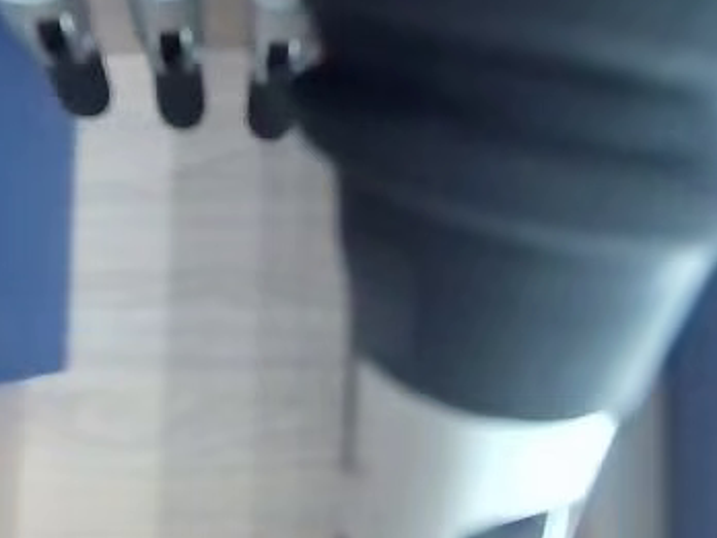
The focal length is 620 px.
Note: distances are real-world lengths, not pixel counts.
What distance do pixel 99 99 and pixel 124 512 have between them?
1.504 feet

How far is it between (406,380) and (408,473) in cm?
1.6

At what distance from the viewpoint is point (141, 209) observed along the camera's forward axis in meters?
0.540

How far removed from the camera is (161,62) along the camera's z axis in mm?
168

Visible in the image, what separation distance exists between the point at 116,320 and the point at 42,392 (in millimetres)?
93

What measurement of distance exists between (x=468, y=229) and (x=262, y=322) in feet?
1.562

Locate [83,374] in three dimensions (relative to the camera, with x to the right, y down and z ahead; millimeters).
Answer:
(-245, 93, 532)

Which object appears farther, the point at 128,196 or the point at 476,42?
the point at 128,196

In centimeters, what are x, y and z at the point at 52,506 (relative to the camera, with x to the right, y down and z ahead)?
(-26.9, 20.7, 52.5)

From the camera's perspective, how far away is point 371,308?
74mm

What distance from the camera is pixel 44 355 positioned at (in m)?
0.490

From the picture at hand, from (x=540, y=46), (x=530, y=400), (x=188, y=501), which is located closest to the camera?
(x=540, y=46)

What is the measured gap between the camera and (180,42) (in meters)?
0.163

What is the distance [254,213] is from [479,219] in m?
0.486

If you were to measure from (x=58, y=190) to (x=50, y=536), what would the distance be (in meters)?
0.302

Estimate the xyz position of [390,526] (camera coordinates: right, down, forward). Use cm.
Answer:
(0.4, 3.7, 9.2)

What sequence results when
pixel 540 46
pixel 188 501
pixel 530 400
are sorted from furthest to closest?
pixel 188 501 > pixel 530 400 > pixel 540 46

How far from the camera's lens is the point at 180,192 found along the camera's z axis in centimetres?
53.9

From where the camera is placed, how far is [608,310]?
69mm

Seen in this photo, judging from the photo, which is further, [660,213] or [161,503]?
[161,503]

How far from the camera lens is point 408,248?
0.221 feet

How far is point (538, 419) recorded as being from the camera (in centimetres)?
7.6

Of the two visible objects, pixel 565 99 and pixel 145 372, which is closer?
pixel 565 99
